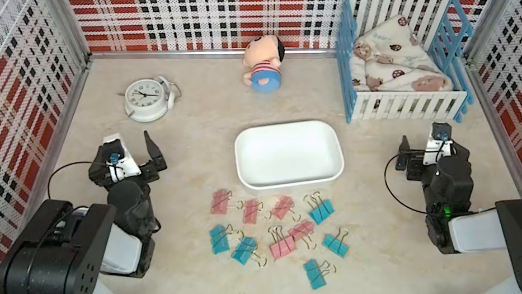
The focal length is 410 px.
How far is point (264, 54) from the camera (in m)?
1.13
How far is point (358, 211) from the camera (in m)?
0.93
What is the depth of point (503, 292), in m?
0.56
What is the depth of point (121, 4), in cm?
116.1
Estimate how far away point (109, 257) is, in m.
0.58
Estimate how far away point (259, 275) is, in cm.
84.4
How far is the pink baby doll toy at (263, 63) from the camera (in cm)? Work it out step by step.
Physical span ~ 16.6 cm
Opposite edges: (262, 92), (264, 34)
Apparent span = sqrt((264 - 262)**2 + (92 - 34)**2) = 58 px
Distance from the camera = focal length * physical span / apparent span = 410 * 16.6 / 58 = 117.3 cm
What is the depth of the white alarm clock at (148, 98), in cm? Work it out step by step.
Physical span ~ 14.4 cm
Opposite edges: (129, 117), (167, 78)
Apparent span = sqrt((167 - 129)**2 + (117 - 78)**2) = 54 px
Distance from the camera = focal length * physical span / apparent span = 410 * 14.4 / 54 = 109.3 cm
